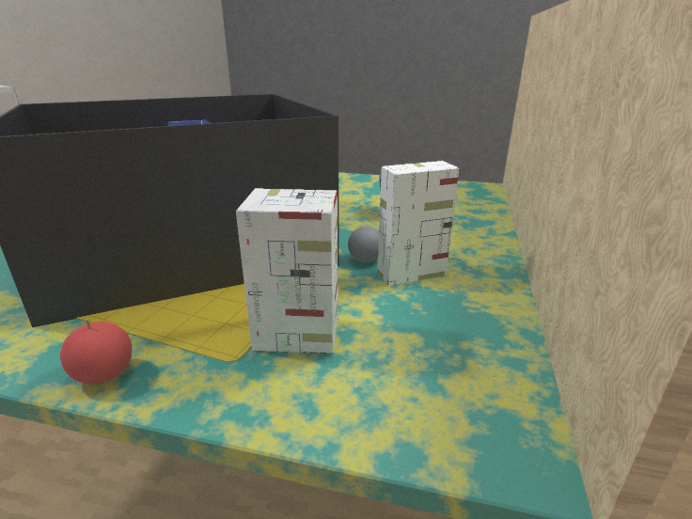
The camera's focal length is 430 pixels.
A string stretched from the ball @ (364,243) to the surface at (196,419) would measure 13.5 inches.
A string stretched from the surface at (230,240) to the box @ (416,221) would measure 9.8 inches.
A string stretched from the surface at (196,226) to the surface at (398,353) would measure 11.7 inches.
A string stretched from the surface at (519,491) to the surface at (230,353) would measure 12.0 inches.
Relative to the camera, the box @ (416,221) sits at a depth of 22.8 inches.
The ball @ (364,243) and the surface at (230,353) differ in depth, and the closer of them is the surface at (230,353).
